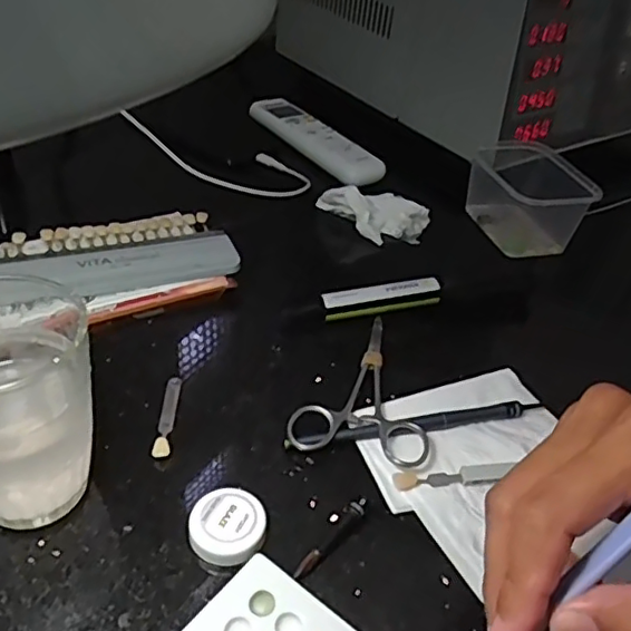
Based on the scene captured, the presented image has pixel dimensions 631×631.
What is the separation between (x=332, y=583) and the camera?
268mm

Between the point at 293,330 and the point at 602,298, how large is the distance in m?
0.370

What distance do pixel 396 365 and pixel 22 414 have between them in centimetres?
21.1

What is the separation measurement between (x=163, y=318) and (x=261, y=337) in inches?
2.44

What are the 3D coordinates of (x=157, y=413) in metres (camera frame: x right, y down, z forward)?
(-0.082, 0.051, 0.332)

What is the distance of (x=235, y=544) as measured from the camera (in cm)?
26.7

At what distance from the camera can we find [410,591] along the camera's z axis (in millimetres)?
269

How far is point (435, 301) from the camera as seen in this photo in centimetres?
41.1

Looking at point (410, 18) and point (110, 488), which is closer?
point (110, 488)

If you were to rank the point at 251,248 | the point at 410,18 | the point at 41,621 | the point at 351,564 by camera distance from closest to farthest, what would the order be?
the point at 41,621 → the point at 351,564 → the point at 251,248 → the point at 410,18

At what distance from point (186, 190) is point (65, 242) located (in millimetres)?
101

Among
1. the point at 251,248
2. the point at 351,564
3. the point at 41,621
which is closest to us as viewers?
the point at 41,621

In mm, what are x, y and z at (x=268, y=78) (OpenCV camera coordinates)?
(-60, -299, 806)

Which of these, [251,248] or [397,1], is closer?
[251,248]

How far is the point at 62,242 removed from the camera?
0.415 metres

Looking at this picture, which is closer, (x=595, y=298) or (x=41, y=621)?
(x=41, y=621)

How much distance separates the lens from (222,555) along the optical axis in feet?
0.866

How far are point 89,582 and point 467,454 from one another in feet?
0.607

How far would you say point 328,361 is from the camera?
0.374 m

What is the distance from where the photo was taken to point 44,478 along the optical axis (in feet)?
0.830

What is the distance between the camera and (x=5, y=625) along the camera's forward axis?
0.795ft

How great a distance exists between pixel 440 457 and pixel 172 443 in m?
0.135

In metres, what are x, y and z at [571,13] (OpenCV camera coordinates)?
(0.228, -0.269, 0.569)
